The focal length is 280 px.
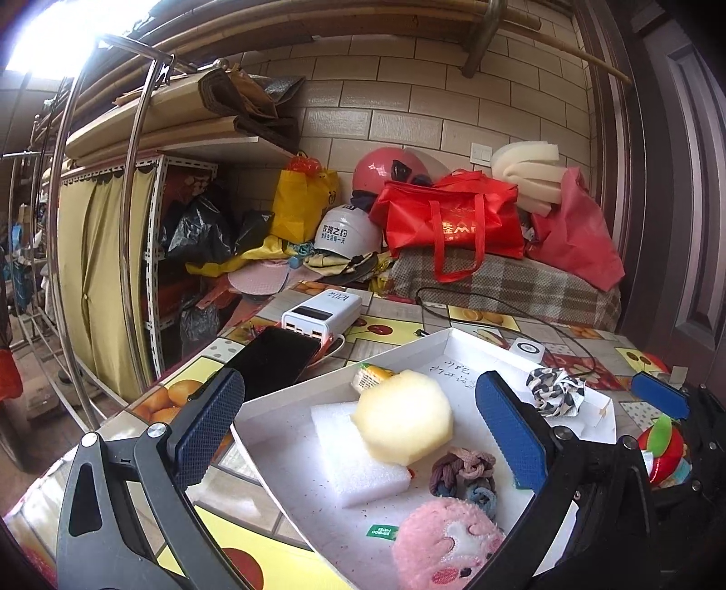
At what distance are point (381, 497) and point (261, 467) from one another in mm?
85

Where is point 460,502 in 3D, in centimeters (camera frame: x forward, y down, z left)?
(11.2, 10.9, -5.4)

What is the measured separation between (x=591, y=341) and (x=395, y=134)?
35.91 inches

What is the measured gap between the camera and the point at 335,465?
154 mm

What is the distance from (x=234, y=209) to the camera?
1.02 meters

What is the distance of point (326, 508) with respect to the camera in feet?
0.45

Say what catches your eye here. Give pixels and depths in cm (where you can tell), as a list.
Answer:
- white power bank (322, 313): 36.6 cm
- black phone (277, 358): 27.3 cm
- red plush (663, 451)
- black-and-white cloth (554, 392): 20.9 cm
- pink plush (447, 545)
- pale round sponge (404, 424): 15.9 cm

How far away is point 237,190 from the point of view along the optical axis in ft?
3.28

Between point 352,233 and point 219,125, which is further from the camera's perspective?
point 352,233

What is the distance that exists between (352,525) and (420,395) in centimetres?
9.8

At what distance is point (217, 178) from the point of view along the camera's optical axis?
2.880ft

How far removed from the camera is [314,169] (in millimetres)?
748

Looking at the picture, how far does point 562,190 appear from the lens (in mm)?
582

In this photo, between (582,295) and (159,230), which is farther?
(159,230)

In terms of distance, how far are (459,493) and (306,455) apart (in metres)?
0.11

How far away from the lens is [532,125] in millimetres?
786

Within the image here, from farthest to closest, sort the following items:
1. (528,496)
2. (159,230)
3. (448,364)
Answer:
(159,230)
(448,364)
(528,496)

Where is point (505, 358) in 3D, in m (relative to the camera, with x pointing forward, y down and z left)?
(0.305, 0.075, -0.180)
